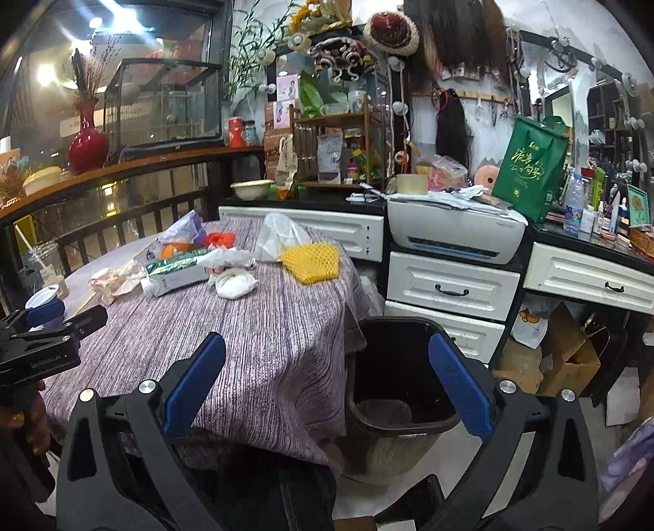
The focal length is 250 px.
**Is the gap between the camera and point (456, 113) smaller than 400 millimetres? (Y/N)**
N

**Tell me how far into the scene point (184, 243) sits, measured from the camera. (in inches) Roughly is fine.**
16 inches

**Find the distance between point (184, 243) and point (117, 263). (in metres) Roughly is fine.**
0.33 metres

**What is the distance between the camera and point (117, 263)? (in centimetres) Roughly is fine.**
50 centimetres

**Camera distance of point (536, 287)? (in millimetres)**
576 millimetres

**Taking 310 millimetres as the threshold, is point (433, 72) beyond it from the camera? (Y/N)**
Y

